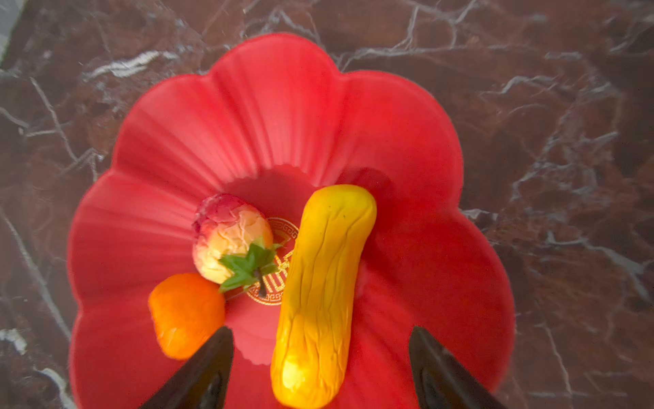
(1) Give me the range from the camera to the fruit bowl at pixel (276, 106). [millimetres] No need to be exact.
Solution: 160 mm
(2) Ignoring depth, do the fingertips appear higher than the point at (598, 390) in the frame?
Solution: yes
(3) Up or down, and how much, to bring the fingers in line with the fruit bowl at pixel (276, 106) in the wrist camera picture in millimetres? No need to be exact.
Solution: 73 mm up
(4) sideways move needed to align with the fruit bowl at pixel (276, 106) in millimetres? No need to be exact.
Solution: 27 mm to the left
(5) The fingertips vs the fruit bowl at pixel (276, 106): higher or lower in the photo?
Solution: lower
